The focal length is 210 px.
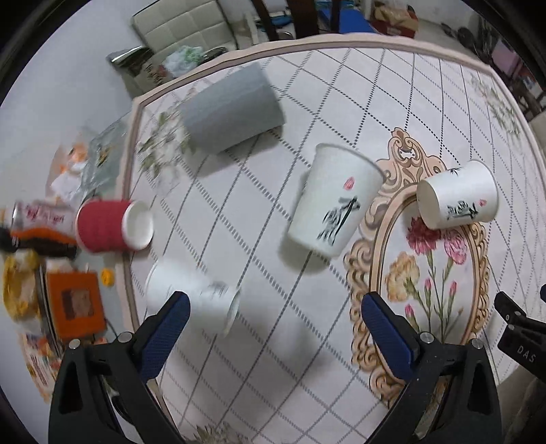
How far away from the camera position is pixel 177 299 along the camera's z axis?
0.333 ft

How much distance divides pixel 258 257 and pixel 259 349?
110mm

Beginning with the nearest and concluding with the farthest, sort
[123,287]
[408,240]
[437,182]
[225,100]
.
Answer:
[437,182]
[225,100]
[408,240]
[123,287]

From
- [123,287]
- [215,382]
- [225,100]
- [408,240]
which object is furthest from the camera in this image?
[123,287]

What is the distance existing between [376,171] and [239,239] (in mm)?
161

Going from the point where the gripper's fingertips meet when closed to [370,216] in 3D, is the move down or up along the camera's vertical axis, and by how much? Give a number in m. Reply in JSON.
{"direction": "up", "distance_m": 0.052}

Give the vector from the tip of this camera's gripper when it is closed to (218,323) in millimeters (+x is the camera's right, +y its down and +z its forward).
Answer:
(-52, 51, 48)

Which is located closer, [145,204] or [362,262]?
[362,262]

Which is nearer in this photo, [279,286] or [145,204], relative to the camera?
[279,286]

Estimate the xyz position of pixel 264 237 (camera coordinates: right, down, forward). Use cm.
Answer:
(-1.0, 0.6, 23.2)

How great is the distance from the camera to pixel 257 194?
23.9 cm

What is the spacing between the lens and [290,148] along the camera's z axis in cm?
23.7

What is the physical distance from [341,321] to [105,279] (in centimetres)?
37.3

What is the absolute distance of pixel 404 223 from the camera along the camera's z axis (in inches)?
7.97

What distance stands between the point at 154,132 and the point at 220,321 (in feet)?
1.05

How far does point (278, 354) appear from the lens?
213 mm

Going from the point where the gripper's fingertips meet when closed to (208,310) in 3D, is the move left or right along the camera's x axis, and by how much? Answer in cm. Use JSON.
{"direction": "left", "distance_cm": 6.1}

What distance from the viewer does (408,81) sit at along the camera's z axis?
0.703 feet

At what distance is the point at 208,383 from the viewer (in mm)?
225

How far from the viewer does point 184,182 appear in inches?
10.32

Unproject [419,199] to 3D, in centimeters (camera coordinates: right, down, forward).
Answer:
(16.3, -3.6, 19.2)

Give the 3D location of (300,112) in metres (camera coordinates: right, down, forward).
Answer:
(0.034, -0.155, 0.240)

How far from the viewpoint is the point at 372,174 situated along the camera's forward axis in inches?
6.15

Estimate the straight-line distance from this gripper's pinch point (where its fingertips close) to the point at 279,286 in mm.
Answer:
96

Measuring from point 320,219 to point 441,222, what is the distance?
127 mm

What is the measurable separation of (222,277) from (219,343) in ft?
0.28

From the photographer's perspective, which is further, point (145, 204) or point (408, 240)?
point (145, 204)
